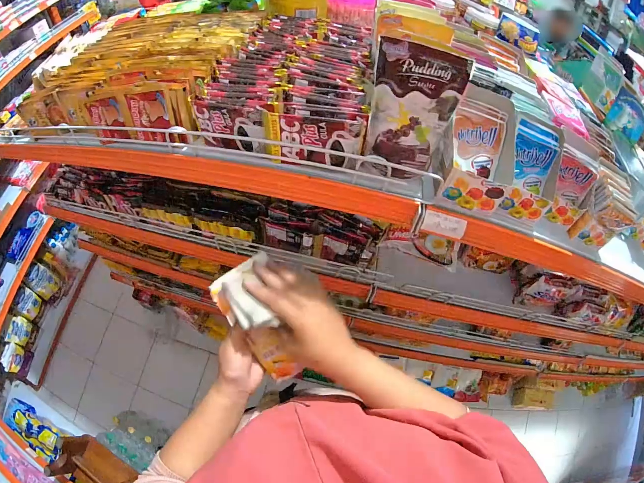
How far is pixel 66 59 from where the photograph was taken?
39.3cm

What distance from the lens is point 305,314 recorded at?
0.347 m

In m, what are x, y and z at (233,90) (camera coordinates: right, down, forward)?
(-0.097, -0.178, 0.318)

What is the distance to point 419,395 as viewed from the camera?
14.25 inches

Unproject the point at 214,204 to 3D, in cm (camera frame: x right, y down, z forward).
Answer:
(-19.1, -6.7, 52.3)

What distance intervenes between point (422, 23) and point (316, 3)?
1.046 feet

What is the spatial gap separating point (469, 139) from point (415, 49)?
145 millimetres

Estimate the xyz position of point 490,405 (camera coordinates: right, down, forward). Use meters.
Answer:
(0.896, 0.805, 1.232)

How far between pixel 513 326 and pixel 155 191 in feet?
2.829

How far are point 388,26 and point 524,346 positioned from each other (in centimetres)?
89.6

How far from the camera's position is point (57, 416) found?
37.29 inches

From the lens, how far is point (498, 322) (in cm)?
64.1

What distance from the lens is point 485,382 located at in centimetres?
120.9

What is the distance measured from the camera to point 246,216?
0.531 m

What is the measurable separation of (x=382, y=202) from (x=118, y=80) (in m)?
0.394

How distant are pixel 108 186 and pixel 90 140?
0.641 feet

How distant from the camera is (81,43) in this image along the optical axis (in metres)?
0.436

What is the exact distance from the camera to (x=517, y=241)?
357 mm
